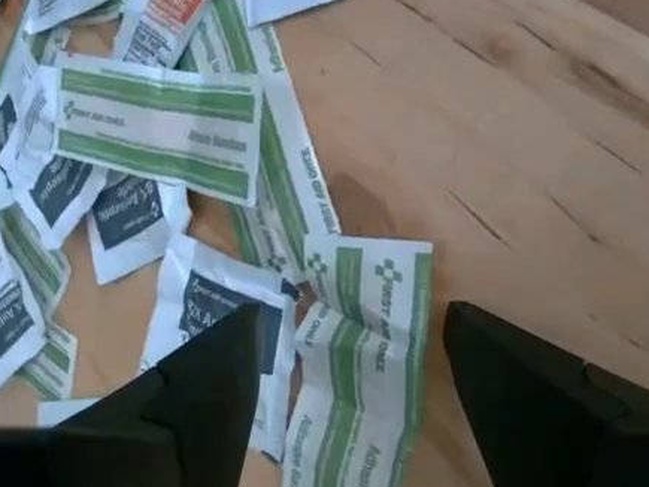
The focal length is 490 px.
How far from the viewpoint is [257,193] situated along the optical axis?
0.134m

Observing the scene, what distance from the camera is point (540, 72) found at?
0.324 feet

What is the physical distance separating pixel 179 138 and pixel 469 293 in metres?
0.095

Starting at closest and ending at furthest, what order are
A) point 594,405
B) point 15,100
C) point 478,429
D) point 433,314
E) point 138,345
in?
point 594,405
point 478,429
point 433,314
point 138,345
point 15,100

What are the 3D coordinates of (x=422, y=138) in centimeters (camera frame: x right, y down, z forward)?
(2.3, -2.5, 11.2)

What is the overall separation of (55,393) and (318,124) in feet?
0.517

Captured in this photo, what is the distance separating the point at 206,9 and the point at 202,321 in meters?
0.093

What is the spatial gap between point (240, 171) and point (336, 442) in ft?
0.253

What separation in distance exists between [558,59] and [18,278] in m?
0.209

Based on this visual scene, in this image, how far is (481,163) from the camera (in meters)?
0.106

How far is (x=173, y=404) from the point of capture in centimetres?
6.2

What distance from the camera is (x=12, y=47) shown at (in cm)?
19.1

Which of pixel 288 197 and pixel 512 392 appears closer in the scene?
pixel 512 392

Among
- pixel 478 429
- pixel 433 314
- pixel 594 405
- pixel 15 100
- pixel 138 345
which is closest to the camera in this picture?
pixel 594 405

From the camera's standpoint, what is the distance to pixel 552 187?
9.9 cm

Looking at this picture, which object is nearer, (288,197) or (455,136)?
(455,136)

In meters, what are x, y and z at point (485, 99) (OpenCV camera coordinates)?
(0.035, -0.031, 0.104)

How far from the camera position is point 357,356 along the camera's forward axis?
0.121 metres

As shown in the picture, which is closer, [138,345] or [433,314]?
[433,314]

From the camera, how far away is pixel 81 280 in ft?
0.592

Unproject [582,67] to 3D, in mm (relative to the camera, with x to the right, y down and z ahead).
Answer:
(51, -35, 95)

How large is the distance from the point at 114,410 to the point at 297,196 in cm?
7.8

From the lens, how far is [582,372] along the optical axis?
71 mm
